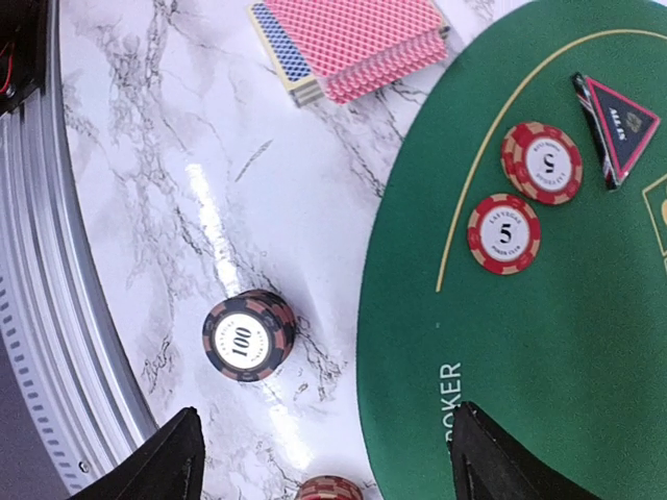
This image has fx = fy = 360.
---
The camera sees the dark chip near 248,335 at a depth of 15.4 cm.
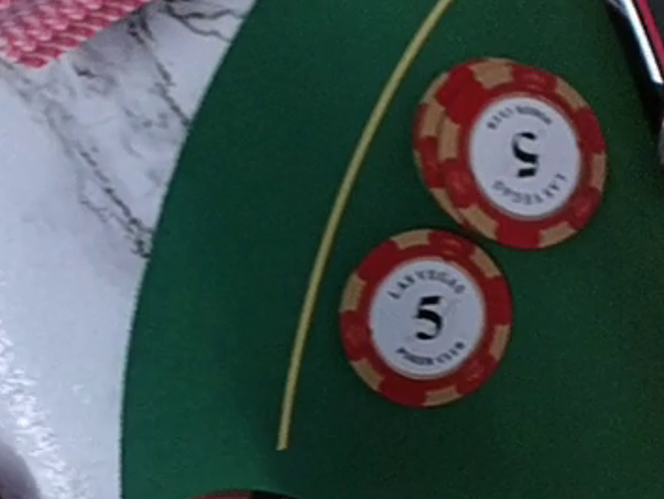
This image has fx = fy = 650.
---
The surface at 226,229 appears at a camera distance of 14.2 cm.
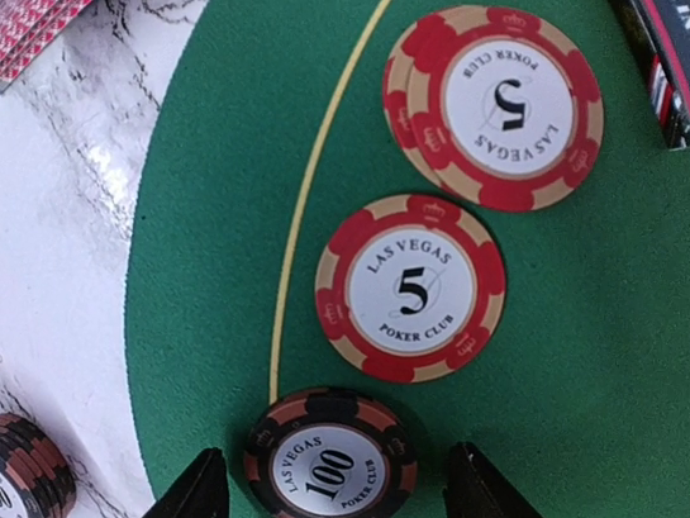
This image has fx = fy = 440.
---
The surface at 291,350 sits 9.4 cm from the camera.
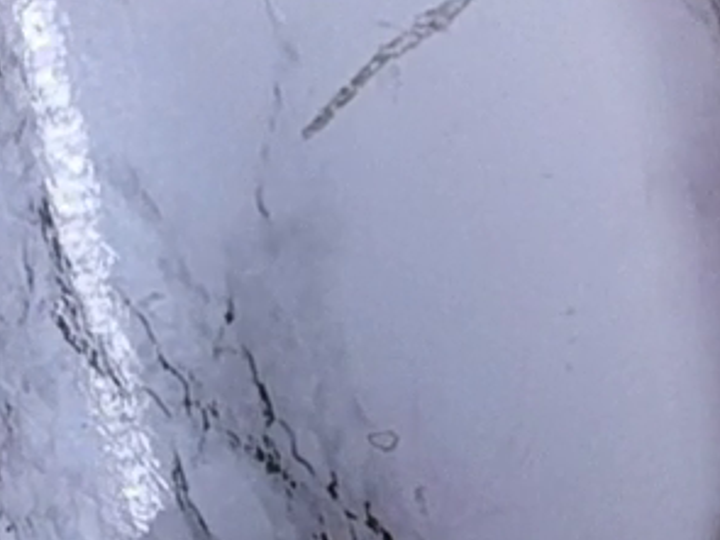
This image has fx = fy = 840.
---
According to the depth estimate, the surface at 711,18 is 10.4 cm from the camera.
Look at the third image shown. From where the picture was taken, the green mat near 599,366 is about 9.2 cm away.
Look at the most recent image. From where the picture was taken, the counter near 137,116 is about 10.9 cm away.
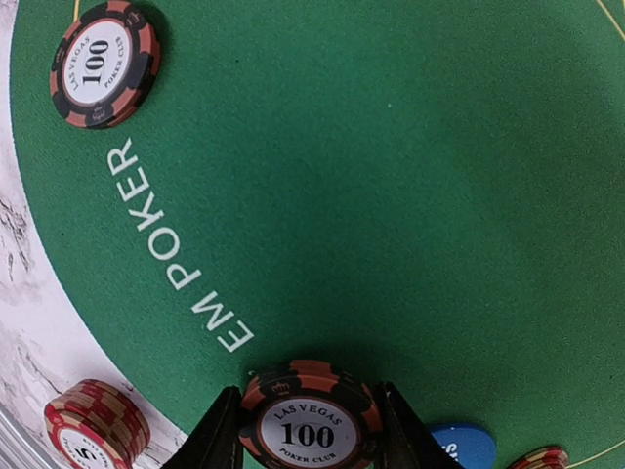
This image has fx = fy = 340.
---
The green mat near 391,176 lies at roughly 8.4 cm from the camera.
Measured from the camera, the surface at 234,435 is 8.0 cm away.
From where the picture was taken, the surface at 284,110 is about 8.2 cm away.
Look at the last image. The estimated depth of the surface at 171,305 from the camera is 9.5 cm.
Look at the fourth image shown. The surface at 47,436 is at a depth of 11.2 cm.
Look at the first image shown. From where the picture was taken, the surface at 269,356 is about 15.2 cm away.
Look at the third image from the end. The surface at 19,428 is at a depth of 9.8 cm.
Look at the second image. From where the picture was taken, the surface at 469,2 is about 14.8 cm away.
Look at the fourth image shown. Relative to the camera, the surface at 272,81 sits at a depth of 10.8 cm.
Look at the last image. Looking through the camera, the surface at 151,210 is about 9.0 cm away.
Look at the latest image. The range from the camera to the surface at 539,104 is 7.6 cm.
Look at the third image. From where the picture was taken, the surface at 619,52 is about 8.3 cm away.
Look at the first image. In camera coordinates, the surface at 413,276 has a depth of 17.0 cm.
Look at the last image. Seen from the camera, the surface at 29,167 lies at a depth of 9.1 cm.
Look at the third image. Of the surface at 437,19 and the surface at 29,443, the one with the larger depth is the surface at 29,443.
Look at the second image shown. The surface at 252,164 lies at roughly 14.3 cm from the camera.
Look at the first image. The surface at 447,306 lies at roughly 16.8 cm from the camera.
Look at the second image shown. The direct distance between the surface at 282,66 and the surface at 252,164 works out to 2.4 cm.
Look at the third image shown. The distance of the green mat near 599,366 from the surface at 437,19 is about 8.7 cm.
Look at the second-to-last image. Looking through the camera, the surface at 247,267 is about 10.9 cm away.
